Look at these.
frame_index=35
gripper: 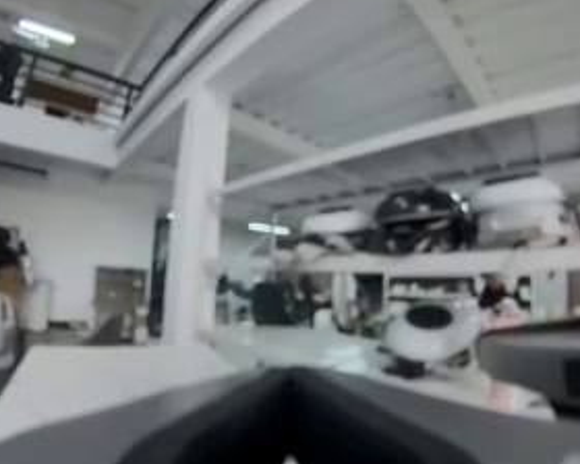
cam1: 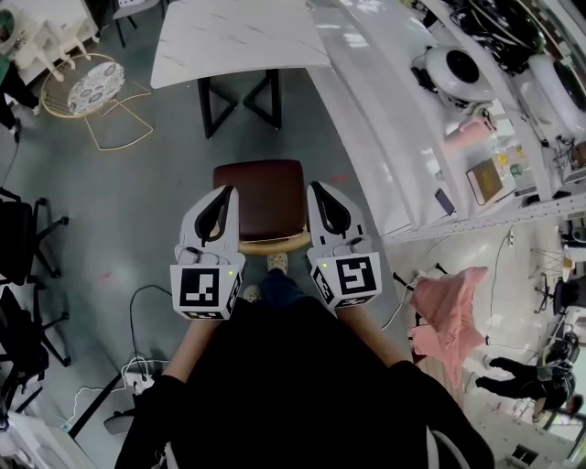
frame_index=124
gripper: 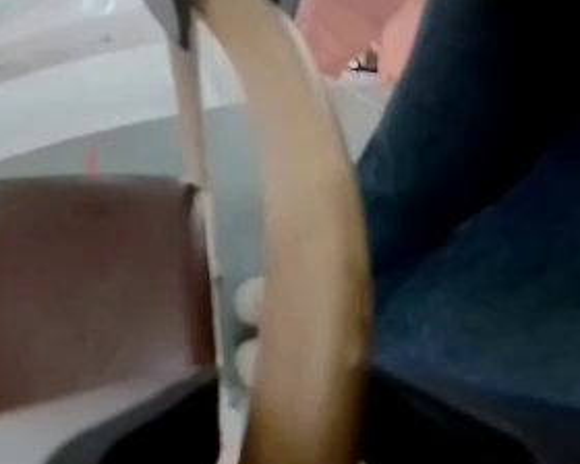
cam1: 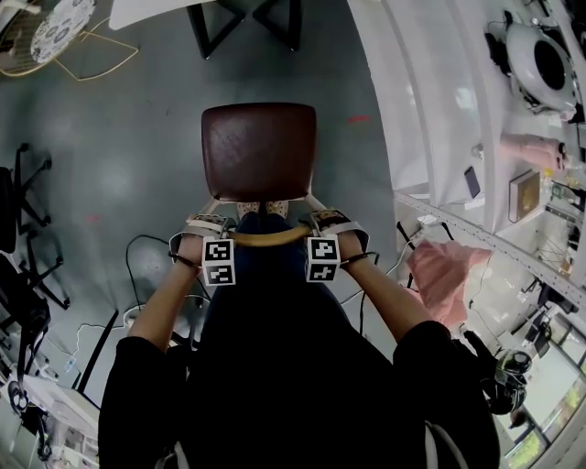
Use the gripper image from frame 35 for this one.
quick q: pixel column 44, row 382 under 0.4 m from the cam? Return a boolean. False
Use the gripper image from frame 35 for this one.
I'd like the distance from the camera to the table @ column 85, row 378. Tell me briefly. I'd estimate 0.79 m.
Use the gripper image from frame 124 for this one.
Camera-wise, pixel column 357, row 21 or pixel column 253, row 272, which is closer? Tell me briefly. Closer: pixel column 253, row 272
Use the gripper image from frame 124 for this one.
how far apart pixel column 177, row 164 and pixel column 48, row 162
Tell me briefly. ~0.42 m
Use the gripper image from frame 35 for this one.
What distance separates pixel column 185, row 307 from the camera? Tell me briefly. Depth: 1.81 m.
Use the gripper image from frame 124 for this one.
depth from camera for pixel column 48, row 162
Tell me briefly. That's 0.81 m.
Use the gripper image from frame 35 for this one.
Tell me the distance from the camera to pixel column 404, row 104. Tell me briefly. It's about 2.59 m away.
